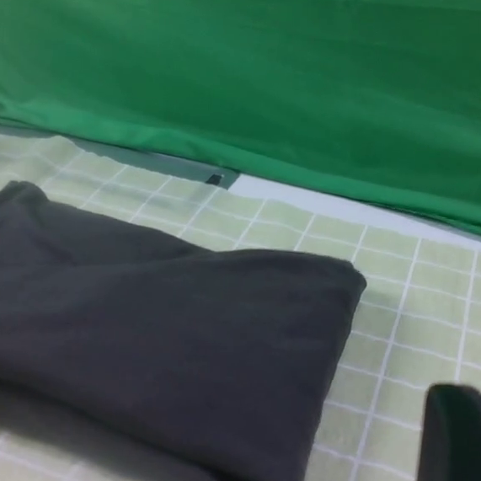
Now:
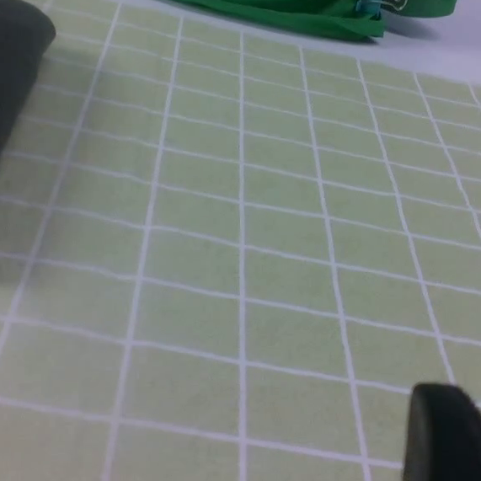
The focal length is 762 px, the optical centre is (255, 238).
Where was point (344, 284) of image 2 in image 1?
out of view
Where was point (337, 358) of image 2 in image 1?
out of view
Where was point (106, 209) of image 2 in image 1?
[404, 464]
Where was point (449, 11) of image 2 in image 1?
out of view
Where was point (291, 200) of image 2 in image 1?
out of view
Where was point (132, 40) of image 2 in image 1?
[430, 280]
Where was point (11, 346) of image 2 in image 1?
out of view
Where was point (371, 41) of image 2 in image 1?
out of view
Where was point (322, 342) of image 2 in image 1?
out of view
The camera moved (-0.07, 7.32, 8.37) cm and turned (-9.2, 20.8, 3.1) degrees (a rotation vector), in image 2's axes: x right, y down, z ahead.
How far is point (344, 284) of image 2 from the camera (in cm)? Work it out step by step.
Same point in image 1: out of view, so can't triangulate
Estimated depth ≈ 38.7 cm
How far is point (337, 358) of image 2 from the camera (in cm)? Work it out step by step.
Same point in image 1: out of view, so can't triangulate
Estimated depth ≈ 34.1 cm
